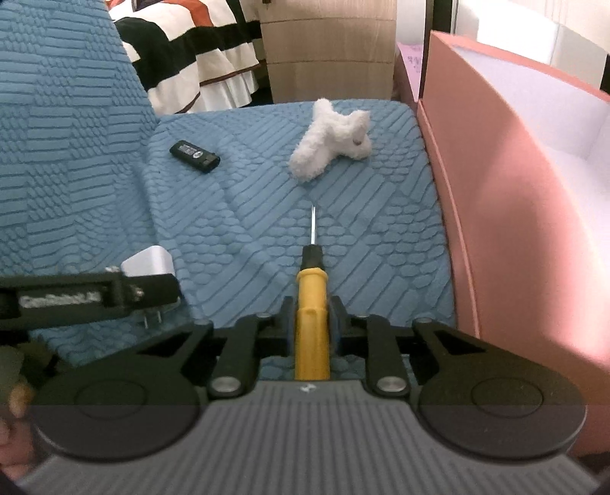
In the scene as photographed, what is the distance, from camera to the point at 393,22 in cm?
61.8

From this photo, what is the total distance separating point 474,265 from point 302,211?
0.138 m

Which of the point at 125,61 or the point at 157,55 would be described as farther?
the point at 157,55

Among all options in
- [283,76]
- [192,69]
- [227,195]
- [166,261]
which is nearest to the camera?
[166,261]

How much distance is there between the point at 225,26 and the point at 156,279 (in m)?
0.751

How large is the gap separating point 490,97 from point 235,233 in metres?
0.206

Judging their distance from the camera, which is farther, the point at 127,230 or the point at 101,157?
the point at 101,157

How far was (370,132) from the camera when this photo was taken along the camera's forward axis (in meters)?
0.285

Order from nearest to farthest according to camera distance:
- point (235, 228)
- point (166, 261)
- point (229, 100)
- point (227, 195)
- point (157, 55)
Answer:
point (166, 261) → point (235, 228) → point (227, 195) → point (157, 55) → point (229, 100)

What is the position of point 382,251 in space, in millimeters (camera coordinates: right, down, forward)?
(52, 12, 199)

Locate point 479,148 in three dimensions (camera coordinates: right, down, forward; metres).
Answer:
(0.103, -0.053, 0.144)

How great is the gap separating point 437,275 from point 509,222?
7.7 cm

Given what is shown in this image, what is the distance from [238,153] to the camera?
28.8 cm

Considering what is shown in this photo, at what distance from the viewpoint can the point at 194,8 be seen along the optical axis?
1.497ft

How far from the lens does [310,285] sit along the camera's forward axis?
146mm

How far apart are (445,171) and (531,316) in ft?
0.499

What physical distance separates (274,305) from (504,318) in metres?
0.139

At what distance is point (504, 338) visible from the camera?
0.100 m

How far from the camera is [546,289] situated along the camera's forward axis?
7.6 centimetres

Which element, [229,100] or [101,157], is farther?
[229,100]

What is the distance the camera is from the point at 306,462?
1.40 inches

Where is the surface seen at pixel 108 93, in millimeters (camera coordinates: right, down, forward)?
(-262, -186, 264)

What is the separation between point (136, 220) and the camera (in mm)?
248
